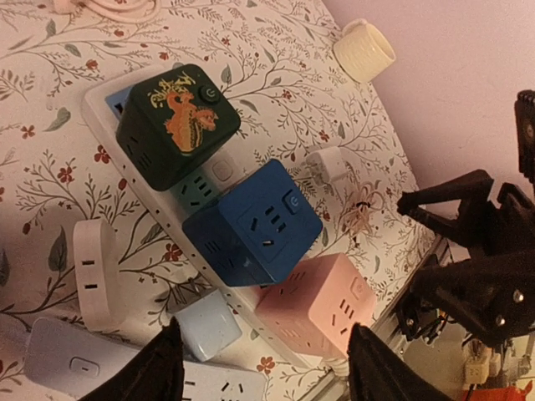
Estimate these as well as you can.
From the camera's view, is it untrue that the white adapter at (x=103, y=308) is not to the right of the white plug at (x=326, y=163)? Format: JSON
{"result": "no"}
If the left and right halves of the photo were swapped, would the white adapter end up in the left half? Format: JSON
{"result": "no"}
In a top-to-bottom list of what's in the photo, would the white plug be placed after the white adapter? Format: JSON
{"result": "no"}
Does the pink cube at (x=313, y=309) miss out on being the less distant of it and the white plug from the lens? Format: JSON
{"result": "no"}
